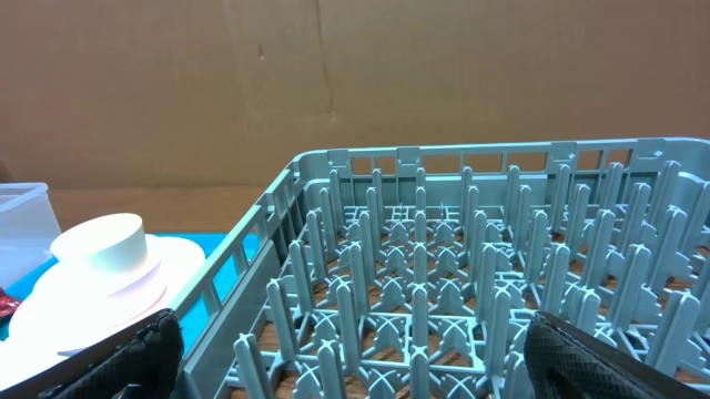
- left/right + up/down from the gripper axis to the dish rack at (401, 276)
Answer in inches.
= right 2.0 / down 6.6
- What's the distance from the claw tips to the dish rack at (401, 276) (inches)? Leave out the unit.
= 11.9
